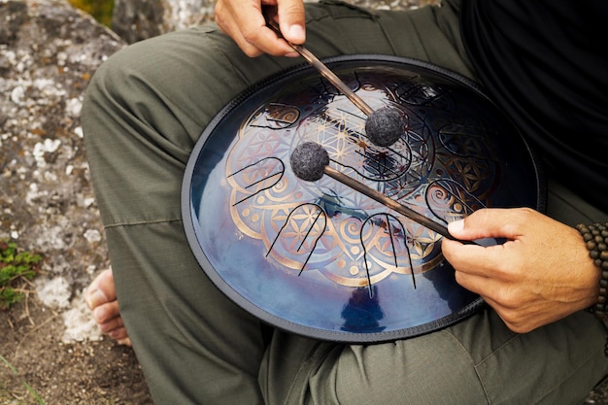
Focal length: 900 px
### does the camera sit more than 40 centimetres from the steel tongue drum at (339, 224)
yes

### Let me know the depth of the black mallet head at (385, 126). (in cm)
Roughly 82.8 centimetres from the viewpoint.

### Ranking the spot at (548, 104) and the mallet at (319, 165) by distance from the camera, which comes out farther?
The more distant is the spot at (548, 104).

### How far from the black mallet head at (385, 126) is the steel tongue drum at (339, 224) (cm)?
Around 10.2 centimetres.

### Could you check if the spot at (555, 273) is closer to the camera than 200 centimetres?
yes

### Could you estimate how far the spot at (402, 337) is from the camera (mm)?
Depth: 842 millimetres.

